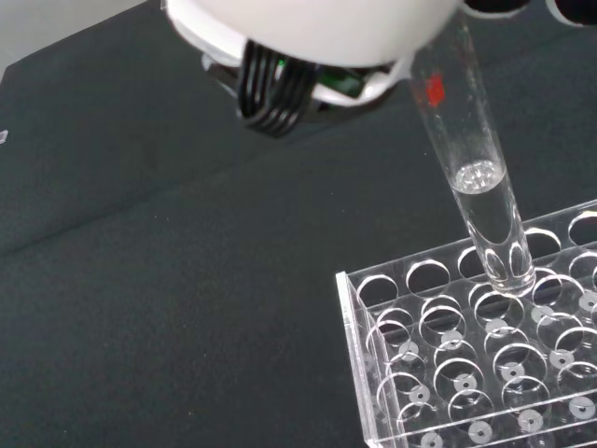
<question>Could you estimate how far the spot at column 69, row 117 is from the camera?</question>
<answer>23.1 inches</answer>
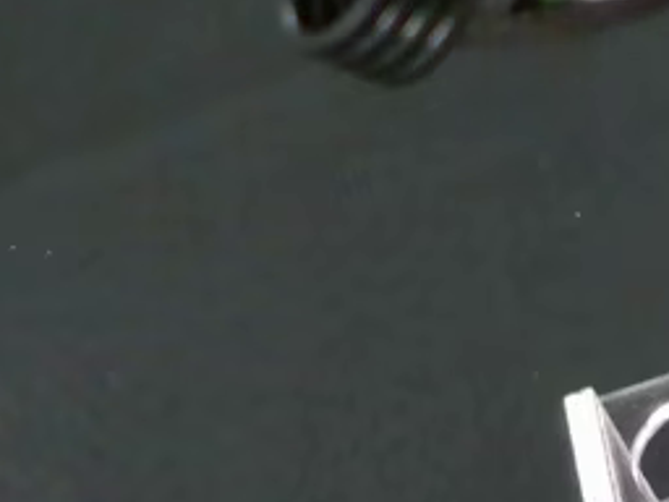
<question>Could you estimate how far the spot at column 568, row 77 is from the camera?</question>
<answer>14.8 inches</answer>
